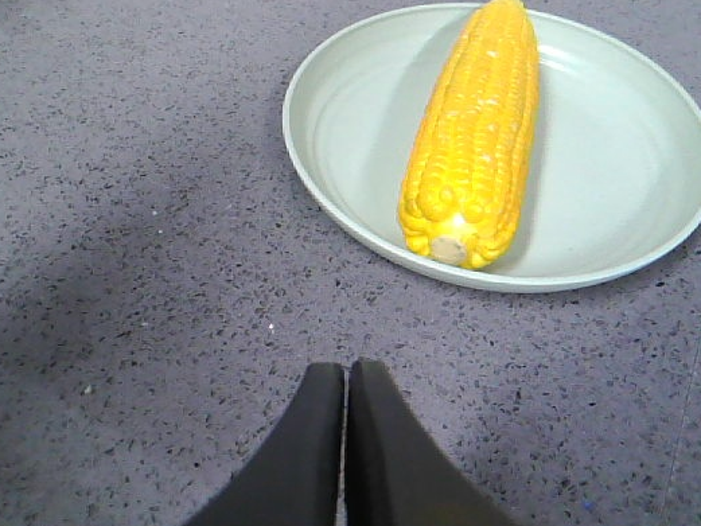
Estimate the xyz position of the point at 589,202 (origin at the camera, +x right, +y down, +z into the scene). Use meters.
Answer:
(0.111, -0.028, 0.305)

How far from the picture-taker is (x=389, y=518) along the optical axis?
0.234 feet

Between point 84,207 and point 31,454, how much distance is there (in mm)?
113

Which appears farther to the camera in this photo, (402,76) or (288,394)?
(402,76)

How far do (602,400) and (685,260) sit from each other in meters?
0.086

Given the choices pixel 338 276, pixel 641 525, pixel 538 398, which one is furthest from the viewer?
pixel 338 276

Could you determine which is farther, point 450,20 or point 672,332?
point 450,20

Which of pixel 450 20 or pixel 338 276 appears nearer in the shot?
pixel 338 276

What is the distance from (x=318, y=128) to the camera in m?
0.326

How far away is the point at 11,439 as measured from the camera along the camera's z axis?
229mm

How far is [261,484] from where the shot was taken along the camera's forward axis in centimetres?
7.8

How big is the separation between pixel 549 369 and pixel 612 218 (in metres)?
0.087

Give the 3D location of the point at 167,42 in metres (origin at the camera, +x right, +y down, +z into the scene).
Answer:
(-0.105, -0.127, 0.380)

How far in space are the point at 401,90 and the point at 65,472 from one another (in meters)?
0.239

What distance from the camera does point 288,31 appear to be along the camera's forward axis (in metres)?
0.394

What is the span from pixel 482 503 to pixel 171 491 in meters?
0.169

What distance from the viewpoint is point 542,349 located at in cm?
25.7

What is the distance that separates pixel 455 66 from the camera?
29.9 centimetres

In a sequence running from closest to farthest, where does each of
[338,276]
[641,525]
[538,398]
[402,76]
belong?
[641,525]
[538,398]
[338,276]
[402,76]

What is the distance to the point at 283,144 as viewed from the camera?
32.9 cm

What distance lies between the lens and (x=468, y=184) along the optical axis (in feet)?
0.818

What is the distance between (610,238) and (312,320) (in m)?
0.134

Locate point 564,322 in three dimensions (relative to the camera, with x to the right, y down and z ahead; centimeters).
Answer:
(8.5, 2.4, 26.5)
